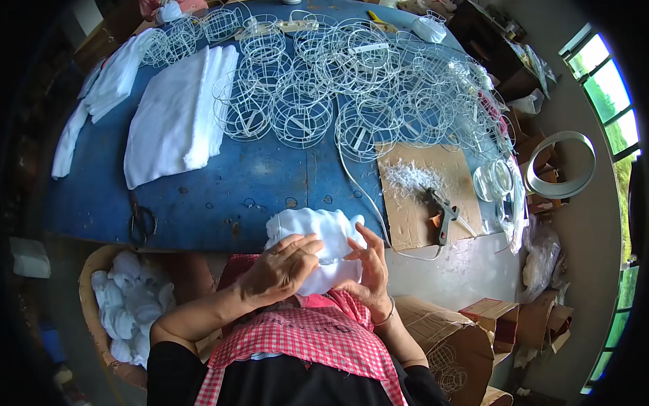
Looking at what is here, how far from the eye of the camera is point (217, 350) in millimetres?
198

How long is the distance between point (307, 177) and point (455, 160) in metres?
0.433

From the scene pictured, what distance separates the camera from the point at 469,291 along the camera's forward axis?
109.4 centimetres

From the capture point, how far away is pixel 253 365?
170 millimetres

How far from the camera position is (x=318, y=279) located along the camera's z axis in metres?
0.287

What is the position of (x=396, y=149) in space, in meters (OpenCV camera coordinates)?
(0.185, -0.137, 0.506)

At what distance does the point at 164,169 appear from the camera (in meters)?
0.376

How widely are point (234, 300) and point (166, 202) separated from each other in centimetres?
33.4

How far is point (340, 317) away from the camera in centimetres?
32.5

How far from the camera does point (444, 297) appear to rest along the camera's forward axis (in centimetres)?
107.9

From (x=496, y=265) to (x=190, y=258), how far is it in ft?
6.161

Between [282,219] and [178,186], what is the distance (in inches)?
12.46

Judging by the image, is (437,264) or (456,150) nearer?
(456,150)

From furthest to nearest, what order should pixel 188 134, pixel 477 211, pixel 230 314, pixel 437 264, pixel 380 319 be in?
pixel 437 264
pixel 477 211
pixel 188 134
pixel 380 319
pixel 230 314

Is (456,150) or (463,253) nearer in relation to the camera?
(456,150)

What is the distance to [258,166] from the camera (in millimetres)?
459

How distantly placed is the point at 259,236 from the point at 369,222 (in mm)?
241

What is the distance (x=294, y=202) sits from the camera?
44.9cm

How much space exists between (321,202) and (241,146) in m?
0.230

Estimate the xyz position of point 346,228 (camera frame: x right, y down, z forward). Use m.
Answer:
(0.038, 0.044, 0.358)

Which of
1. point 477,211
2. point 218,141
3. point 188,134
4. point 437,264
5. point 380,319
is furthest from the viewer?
point 437,264

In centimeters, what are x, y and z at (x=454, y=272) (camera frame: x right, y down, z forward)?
(85.8, 45.1, 114.3)

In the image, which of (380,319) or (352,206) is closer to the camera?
(380,319)
